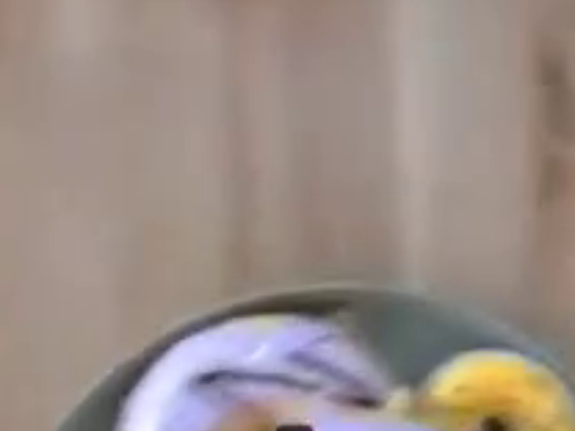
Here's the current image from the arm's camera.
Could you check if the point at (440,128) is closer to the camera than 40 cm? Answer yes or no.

yes

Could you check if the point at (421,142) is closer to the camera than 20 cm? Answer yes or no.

no

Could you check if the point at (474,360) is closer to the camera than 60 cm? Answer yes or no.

yes

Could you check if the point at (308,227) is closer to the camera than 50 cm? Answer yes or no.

yes

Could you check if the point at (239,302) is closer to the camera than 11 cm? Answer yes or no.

no

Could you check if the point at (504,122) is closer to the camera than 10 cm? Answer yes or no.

no

